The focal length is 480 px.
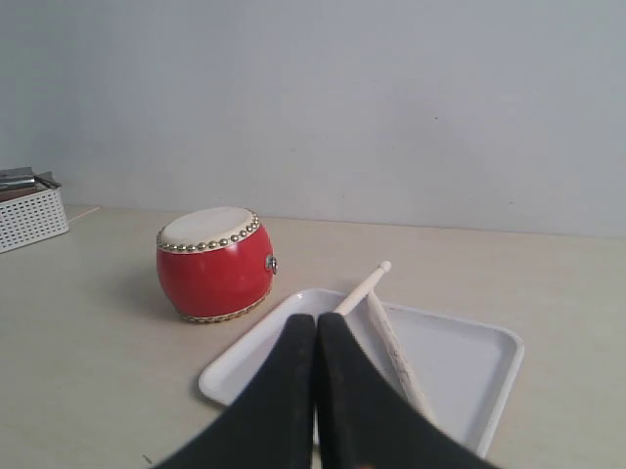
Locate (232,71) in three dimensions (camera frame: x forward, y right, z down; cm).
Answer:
(74.0, -12.2, -21.5)

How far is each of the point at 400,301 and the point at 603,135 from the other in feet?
0.981

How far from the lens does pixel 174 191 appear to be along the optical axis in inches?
36.26

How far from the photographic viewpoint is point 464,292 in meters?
0.545

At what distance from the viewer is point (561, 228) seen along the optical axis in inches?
24.64

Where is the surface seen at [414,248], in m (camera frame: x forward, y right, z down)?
(0.659, 0.139, 0.050)

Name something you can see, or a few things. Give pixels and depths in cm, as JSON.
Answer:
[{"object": "white basket", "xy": [30, 216], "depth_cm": 87.9}]

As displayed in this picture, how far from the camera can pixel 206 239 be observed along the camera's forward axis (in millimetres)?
504

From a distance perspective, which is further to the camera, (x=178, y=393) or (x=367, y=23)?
(x=367, y=23)

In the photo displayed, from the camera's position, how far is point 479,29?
0.566 metres

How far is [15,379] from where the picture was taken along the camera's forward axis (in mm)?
517

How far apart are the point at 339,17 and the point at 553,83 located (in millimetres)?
273

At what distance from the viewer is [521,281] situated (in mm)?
550

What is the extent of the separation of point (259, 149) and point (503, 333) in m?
0.474

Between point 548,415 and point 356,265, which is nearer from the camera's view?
point 548,415

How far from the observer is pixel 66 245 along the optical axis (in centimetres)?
85.6

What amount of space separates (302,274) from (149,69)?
17.53 inches

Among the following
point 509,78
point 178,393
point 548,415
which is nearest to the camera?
point 548,415
